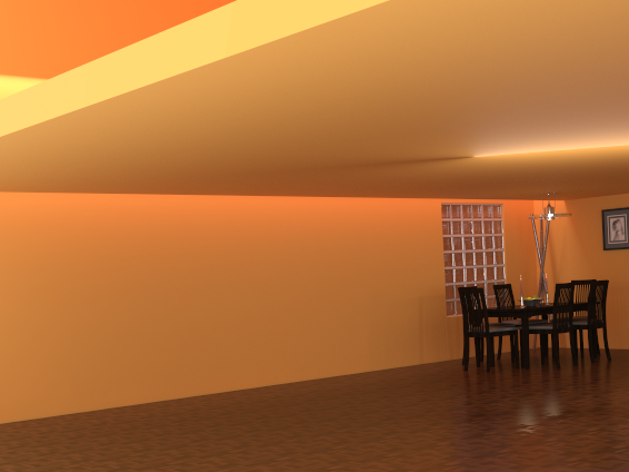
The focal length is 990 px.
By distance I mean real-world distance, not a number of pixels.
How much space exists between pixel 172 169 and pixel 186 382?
2.75 metres

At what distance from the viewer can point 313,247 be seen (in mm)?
9577

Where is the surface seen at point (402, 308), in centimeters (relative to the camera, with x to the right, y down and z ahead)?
(92, 77, 1035)

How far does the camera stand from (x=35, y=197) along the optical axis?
7.64m

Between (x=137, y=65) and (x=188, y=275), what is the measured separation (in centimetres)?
498

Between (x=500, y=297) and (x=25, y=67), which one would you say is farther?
(x=500, y=297)

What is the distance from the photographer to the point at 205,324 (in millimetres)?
8645

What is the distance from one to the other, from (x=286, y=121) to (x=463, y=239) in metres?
6.69

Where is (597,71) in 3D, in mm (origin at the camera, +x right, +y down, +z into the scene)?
(1097, -632, 3958)

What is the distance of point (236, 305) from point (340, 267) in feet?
4.47

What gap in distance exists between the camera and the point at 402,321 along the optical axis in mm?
10343

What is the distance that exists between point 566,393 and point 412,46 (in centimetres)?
483

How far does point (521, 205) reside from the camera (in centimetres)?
1183

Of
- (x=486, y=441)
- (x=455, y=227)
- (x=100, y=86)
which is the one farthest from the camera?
(x=455, y=227)

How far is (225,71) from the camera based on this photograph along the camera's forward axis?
3509 mm

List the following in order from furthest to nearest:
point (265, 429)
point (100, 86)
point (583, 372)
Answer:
point (583, 372) → point (265, 429) → point (100, 86)

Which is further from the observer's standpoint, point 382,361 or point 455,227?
point 455,227

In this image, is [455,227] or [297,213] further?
[455,227]

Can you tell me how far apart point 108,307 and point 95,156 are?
9.13 ft

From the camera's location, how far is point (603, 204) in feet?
37.1

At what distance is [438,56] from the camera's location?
3487 mm

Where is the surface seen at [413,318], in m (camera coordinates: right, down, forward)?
(1.05, 0.88, 10.46)

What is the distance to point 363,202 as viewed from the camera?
10.1 meters
